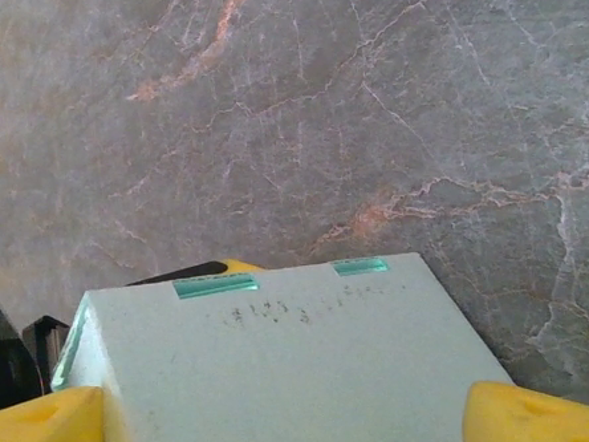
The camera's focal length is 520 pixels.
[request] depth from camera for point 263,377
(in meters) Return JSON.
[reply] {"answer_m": 0.106}
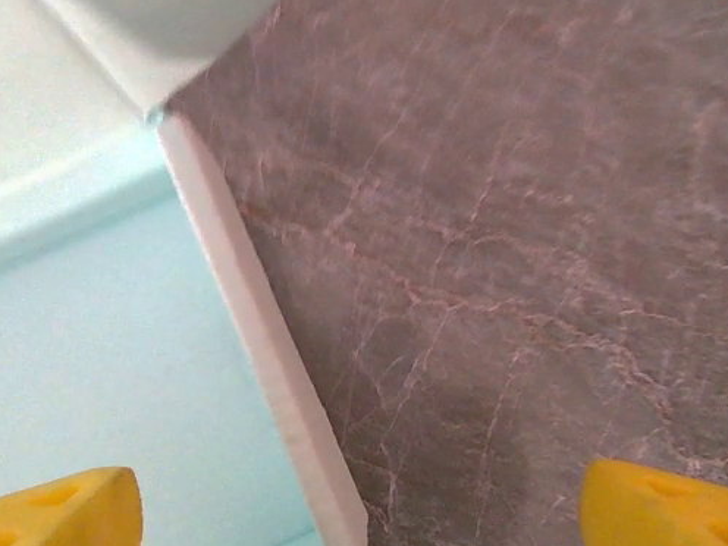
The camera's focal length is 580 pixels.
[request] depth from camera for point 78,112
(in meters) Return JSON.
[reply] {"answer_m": 0.109}
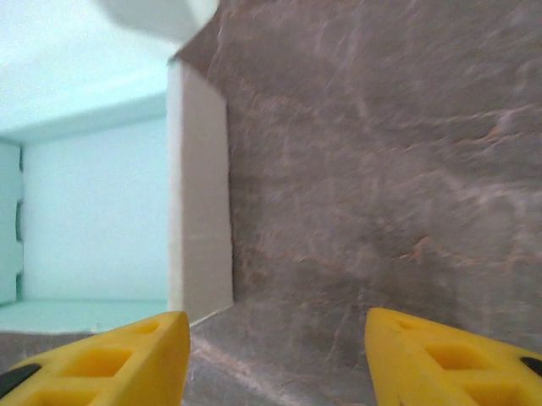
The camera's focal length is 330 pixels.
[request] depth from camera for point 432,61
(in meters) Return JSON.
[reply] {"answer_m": 0.137}
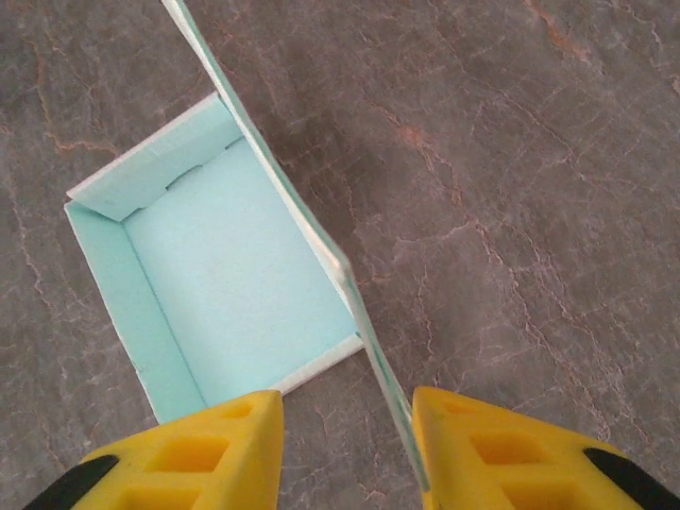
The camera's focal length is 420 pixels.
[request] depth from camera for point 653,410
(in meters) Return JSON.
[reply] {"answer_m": 0.193}
